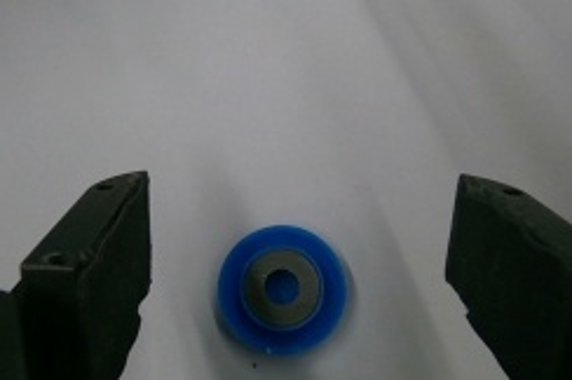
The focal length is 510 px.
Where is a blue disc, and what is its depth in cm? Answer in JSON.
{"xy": [282, 277], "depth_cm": 11.7}
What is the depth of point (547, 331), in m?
0.07
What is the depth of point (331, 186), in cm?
13.0
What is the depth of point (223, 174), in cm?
13.3
